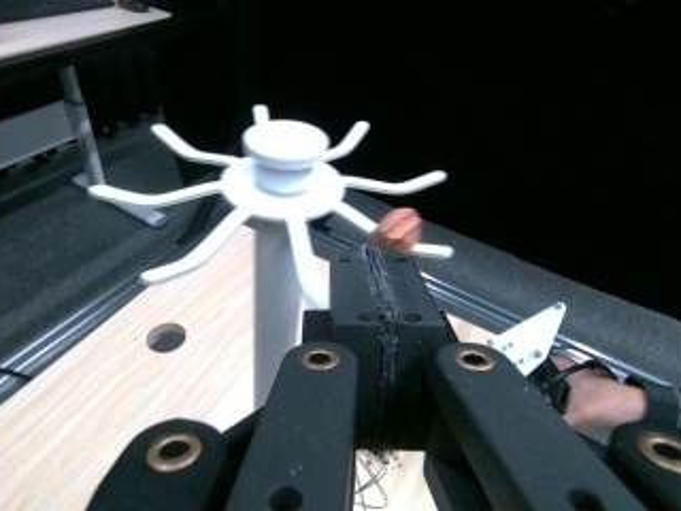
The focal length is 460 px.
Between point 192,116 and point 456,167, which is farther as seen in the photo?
point 192,116

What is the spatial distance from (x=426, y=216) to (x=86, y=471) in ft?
4.486

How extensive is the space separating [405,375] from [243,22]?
5.142ft

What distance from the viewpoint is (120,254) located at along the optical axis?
1686 mm

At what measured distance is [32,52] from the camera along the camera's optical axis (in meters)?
1.045

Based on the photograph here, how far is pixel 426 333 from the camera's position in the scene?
0.266 feet

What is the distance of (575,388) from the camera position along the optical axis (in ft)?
1.556

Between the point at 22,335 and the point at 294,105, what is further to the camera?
the point at 294,105

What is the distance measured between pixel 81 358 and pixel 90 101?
205.5cm

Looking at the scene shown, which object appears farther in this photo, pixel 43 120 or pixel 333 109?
pixel 43 120

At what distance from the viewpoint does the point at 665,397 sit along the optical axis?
46.7 centimetres

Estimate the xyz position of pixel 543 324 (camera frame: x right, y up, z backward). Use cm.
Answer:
(19.2, -6.5, -44.1)

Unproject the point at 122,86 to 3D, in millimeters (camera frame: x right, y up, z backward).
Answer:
(-1117, 866, -2323)

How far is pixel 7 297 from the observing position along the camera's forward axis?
1489 millimetres

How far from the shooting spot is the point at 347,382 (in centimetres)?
6.6

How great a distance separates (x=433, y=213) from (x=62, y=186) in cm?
157.1

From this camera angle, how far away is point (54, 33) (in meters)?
1.144
